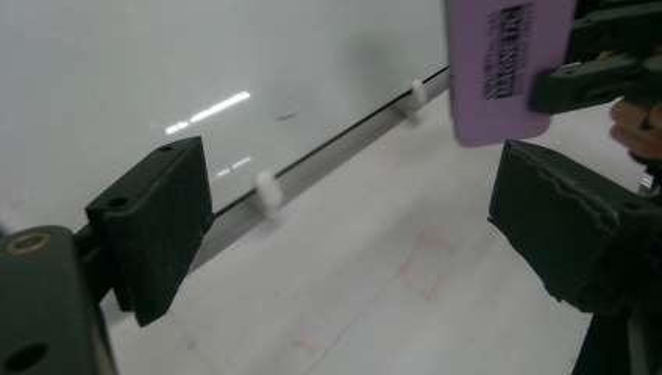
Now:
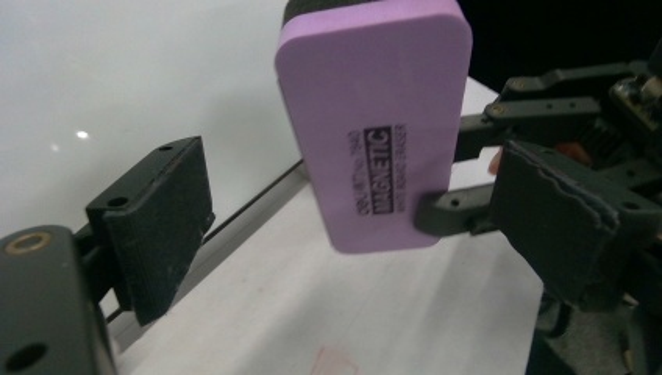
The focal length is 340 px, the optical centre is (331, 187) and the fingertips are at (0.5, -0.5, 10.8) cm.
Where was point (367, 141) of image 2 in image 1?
[502, 21]
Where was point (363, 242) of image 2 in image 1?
[482, 132]
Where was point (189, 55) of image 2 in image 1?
out of view
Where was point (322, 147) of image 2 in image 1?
[466, 30]
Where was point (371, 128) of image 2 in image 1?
[507, 8]
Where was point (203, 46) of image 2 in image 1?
out of view
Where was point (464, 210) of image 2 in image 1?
[577, 76]
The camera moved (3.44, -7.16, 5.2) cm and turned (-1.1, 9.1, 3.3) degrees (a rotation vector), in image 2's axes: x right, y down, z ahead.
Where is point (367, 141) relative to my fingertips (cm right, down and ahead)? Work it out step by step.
Same point in image 1: (502, 21)
Lens distortion: small
Without the rotation = (502, 21) rotated by (1.1, -9.1, -3.3) degrees = (431, 16)
Disparity in y = 16 - 141 = -125 px
Pixels from centre = 16 - 187 = -171 px
Depth = (focal length * move down - pixels from centre * move ahead) / disparity = (340 * (-7.16) - (-171) * 5.2) / (-125) = (-2434.4 - (-889.2)) / (-125) = -1545.2 / (-125) = 12.4 cm
Right of the camera = (x - centre x) * depth / focal length = (367 - 331) * 12.4 / 340 = 1.3 cm
Down from the camera = (y - centre y) * depth / focal length = (141 - 187) * 12.4 / 340 = -1.7 cm
Offset = (right, down, depth) - fingertips = (1.3, -1.7, 12.4) - (0.5, -0.5, 10.8) = (0.8, -1.2, 1.6) cm
Between the fingers? no
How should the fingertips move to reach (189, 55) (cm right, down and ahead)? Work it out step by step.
Same point in image 1: out of view, so can't triangulate
Depth by eye ~ 17.2 cm
Right of the camera = (x - centre x) * depth / focal length = (189 - 331) * 17.2 / 340 = -7.2 cm
Down from the camera = (y - centre y) * depth / focal length = (55 - 187) * 17.2 / 340 = -6.7 cm
Offset = (right, down, depth) - fingertips = (-7.2, -6.7, 17.2) - (0.5, -0.5, 10.8) = (-7.7, -6.2, 6.4) cm
Between the fingers? no
